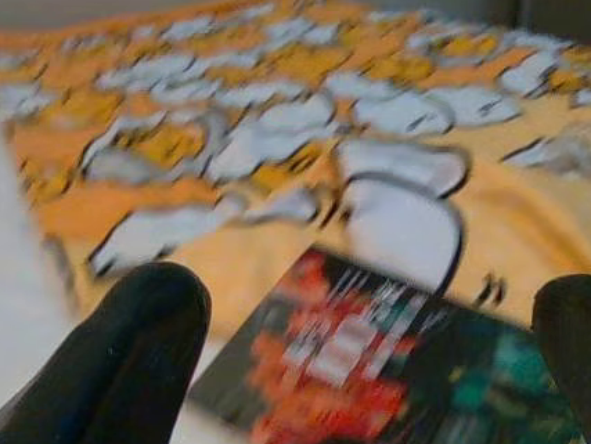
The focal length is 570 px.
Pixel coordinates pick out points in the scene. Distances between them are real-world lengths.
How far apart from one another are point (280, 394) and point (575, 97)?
20.83 inches

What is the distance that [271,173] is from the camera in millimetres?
548

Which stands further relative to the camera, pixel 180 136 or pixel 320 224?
pixel 180 136

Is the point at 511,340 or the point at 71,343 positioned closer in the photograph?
the point at 71,343

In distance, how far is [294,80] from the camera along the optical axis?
79.9 cm

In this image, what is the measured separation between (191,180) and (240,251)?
0.180m

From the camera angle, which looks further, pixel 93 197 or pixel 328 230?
pixel 93 197

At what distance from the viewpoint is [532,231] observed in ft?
1.221

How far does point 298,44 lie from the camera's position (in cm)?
94.0

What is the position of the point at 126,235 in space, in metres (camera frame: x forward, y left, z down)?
(0.471, 0.137, 0.012)

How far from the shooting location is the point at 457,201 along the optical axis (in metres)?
0.404

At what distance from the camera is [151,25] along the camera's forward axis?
108.9 cm

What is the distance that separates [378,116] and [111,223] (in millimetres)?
329

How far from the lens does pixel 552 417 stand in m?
0.274

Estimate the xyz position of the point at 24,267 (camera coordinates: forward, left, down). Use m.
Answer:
(0.473, 0.221, 0.038)

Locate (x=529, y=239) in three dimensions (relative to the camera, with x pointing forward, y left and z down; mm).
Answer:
(370, -158, 12)

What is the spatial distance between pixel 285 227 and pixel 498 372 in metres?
0.186

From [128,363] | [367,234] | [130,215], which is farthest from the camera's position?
[130,215]

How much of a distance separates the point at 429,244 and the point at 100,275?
0.240 metres

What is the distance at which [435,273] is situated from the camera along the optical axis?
0.361m

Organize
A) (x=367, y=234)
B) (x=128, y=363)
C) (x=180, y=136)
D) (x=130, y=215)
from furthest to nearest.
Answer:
(x=180, y=136) → (x=130, y=215) → (x=367, y=234) → (x=128, y=363)

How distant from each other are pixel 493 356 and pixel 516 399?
29 millimetres

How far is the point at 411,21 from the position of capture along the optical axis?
998 millimetres
